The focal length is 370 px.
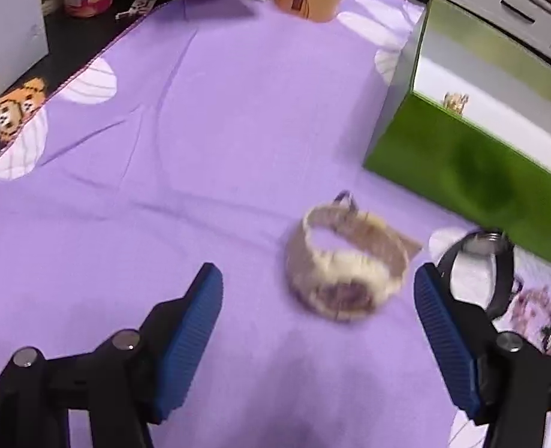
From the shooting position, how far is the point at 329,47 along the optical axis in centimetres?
31.8

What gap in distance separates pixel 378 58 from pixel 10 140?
331 millimetres

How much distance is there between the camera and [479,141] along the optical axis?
0.19 meters

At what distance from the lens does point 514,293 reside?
220 mm

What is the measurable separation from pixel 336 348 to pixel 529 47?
2.19 m

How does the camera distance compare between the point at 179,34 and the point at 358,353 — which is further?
the point at 179,34

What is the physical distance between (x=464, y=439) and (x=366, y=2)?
474mm

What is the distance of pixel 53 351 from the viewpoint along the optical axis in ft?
0.48

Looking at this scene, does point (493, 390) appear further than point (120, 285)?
No

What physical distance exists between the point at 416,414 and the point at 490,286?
0.349 ft

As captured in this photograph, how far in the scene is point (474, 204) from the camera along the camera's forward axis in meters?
0.23

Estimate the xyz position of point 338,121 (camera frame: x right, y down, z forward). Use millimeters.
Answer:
(47, -77, 266)

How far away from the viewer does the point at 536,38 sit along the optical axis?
1434 mm

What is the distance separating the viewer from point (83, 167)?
0.20 m

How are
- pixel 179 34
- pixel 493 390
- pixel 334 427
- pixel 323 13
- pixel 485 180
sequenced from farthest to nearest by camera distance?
pixel 323 13, pixel 179 34, pixel 485 180, pixel 334 427, pixel 493 390

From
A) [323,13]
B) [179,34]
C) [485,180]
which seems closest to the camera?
[485,180]

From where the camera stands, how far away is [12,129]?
19.8 centimetres

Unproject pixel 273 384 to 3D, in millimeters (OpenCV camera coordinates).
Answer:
(-2, 78, 166)

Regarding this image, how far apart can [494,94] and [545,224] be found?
0.665 ft

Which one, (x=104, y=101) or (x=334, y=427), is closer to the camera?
(x=334, y=427)

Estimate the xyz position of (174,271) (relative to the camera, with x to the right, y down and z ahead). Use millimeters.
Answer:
(-52, 25, 184)

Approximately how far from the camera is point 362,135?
10.44 inches

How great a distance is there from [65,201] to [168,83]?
117mm
